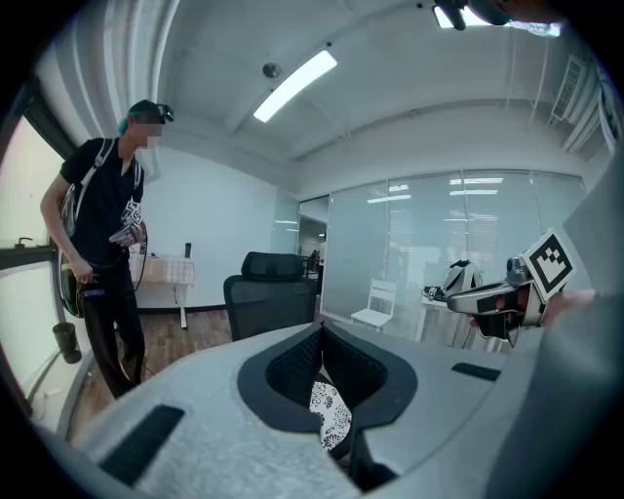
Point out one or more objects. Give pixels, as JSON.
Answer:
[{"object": "cushion", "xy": [330, 414]}]

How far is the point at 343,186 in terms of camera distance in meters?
2.517

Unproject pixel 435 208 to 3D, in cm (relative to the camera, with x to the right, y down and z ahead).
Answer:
(153.2, -52.3, 154.5)

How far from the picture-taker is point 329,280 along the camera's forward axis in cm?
257.8

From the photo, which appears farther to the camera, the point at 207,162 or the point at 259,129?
the point at 259,129

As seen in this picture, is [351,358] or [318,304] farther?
[318,304]

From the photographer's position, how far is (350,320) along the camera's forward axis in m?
2.190

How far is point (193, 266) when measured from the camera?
1.455 meters

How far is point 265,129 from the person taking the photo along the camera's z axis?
2296mm

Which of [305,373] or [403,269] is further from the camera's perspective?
[403,269]

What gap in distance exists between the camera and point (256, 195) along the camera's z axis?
2.533 m

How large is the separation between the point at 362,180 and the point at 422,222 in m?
1.185

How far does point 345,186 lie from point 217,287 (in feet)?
8.984

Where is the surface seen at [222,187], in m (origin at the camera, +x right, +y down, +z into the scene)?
(-1.501, -0.999, 2.073)

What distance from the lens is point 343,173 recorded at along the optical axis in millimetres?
2535

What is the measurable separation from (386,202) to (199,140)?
3.157 meters

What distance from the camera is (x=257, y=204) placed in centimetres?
255.0

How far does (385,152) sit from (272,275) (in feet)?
8.208
